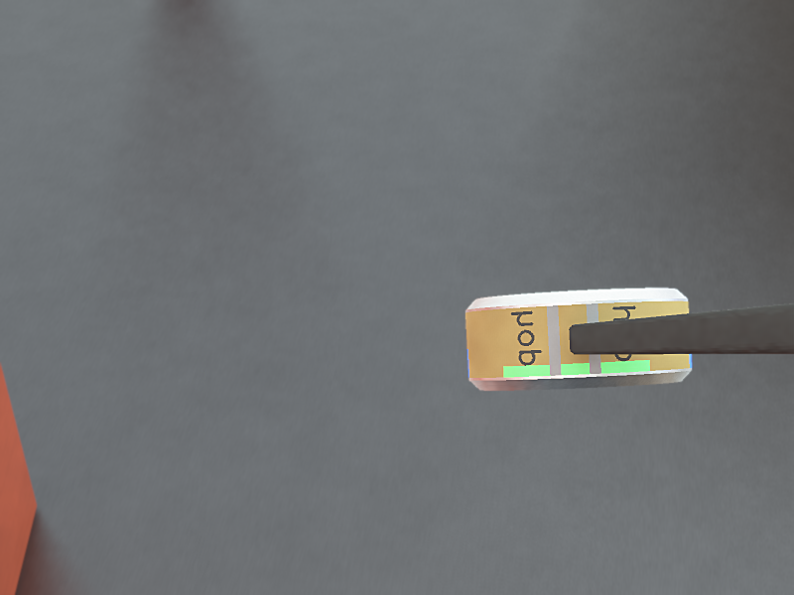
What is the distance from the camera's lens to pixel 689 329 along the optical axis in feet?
1.56

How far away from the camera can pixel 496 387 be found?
529 millimetres

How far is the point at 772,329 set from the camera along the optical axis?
458mm

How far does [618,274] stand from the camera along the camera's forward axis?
2105 mm

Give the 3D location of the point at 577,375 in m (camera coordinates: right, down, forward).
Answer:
(0.064, 0.028, 0.508)

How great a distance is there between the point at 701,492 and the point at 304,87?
110.6cm

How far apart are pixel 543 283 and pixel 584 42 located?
0.71 m

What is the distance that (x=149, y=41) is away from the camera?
265.1 cm

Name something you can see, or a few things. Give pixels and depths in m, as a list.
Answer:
- can (541, 340): 0.512 m

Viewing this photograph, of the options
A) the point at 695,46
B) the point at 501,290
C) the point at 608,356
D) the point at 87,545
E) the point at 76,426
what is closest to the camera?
the point at 608,356

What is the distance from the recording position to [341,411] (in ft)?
6.20

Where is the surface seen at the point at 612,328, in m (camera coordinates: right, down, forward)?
(0.074, 0.011, 0.492)

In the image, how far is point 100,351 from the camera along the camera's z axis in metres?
1.99

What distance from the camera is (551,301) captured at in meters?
0.51

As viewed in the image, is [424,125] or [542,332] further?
[424,125]

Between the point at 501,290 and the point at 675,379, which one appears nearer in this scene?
the point at 675,379

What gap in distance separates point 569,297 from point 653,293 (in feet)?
0.11

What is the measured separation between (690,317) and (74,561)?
1350 mm
